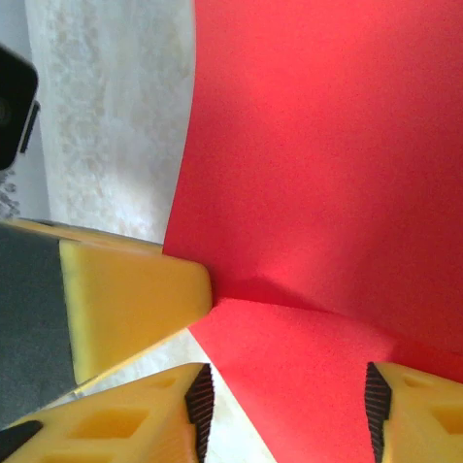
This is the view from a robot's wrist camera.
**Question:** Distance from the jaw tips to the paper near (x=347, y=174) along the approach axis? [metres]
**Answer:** 0.03 metres

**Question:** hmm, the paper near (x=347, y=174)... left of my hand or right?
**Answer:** Right

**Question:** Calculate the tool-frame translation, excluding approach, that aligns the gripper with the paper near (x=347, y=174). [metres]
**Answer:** Right by 0.01 metres and up by 0.04 metres

